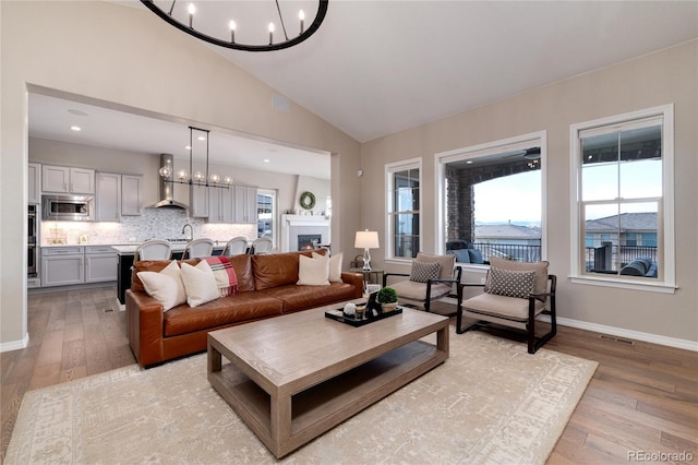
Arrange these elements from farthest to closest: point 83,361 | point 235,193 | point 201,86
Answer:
1. point 235,193
2. point 201,86
3. point 83,361

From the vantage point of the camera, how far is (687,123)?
10.00 ft

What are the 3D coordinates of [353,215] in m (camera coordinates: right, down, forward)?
(0.10, -0.34, 6.19)

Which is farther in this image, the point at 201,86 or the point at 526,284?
the point at 201,86

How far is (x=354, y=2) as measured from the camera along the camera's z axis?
10.7 feet

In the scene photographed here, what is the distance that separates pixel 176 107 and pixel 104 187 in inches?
155

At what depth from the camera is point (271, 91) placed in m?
4.93

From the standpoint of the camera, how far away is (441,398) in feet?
7.07

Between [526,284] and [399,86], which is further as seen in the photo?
[399,86]

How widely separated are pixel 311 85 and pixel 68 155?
539 centimetres

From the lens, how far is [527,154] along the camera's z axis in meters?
4.48

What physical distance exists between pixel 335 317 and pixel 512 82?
3726 millimetres

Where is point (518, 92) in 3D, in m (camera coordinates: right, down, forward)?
(2.29, -1.89, 4.12)

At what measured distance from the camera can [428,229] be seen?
521 cm

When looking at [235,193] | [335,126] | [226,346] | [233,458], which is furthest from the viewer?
[235,193]

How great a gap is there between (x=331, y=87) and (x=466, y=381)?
431 centimetres

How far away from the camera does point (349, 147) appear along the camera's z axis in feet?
20.1

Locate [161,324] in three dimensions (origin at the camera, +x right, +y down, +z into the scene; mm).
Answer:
(-1628, 802, 2656)

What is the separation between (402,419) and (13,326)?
152 inches

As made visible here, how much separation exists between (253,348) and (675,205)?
4.24m

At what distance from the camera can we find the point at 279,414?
1.57m

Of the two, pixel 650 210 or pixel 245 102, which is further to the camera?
pixel 245 102

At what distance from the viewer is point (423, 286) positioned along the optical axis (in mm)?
4152
